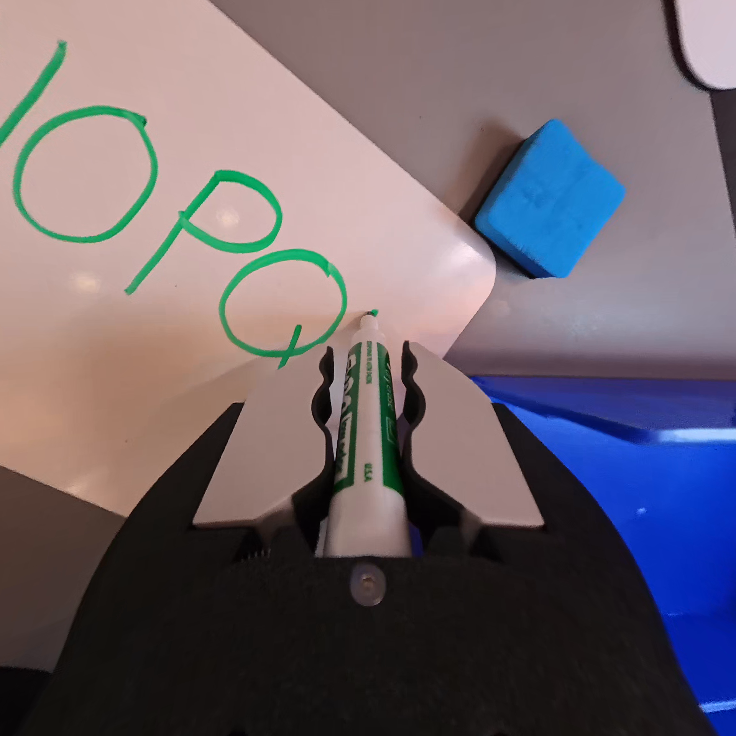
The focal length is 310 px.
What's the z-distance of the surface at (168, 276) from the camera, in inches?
5.7 inches.
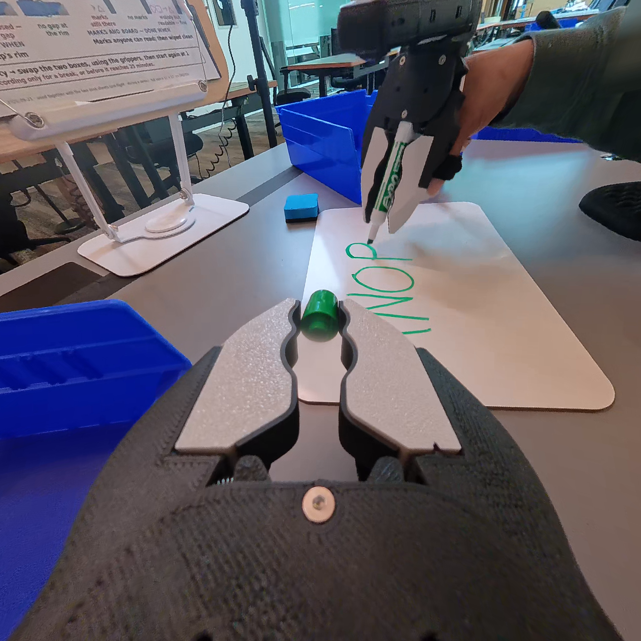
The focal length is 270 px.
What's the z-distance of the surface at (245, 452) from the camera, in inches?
2.5 inches.
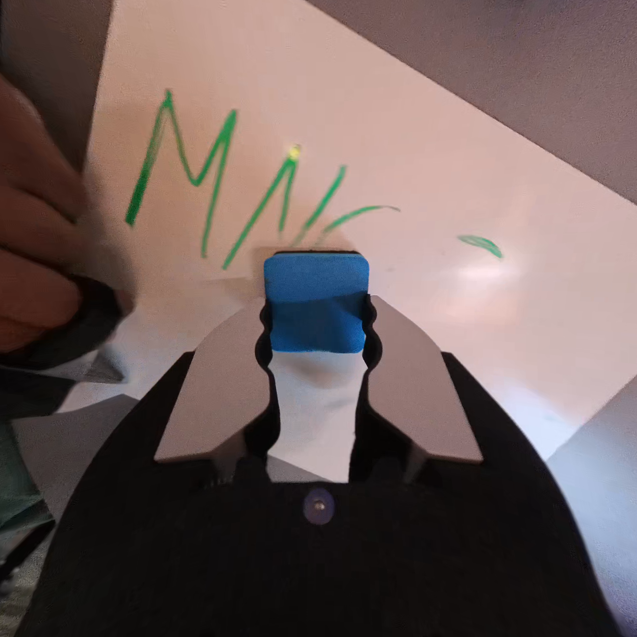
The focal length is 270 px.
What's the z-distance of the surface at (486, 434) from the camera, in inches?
2.6 inches.
